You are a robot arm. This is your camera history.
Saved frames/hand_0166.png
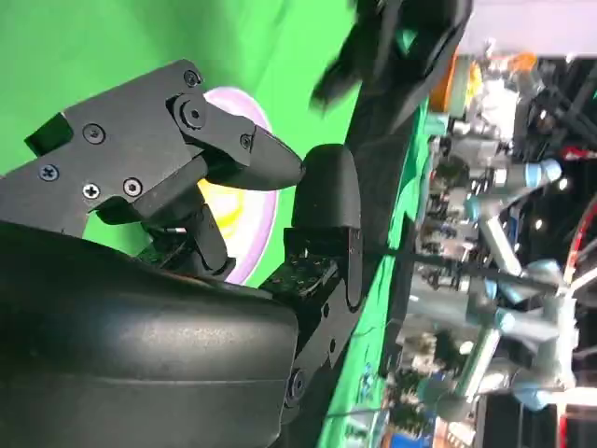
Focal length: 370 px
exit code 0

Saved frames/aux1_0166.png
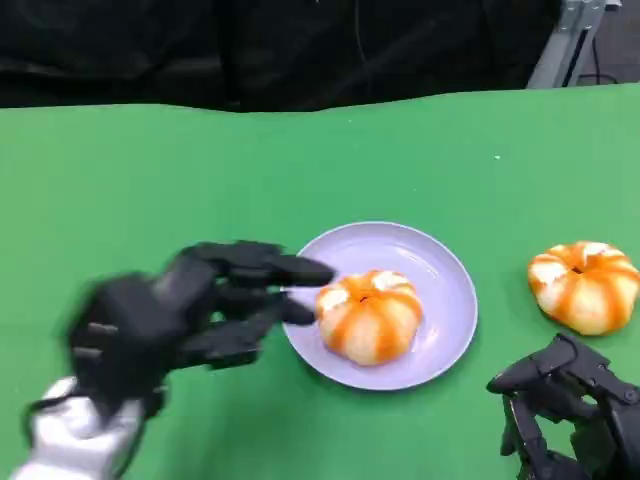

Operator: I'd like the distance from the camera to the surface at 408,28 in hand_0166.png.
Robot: 22.4 cm
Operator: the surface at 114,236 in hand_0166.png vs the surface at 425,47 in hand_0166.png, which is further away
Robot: the surface at 114,236 in hand_0166.png
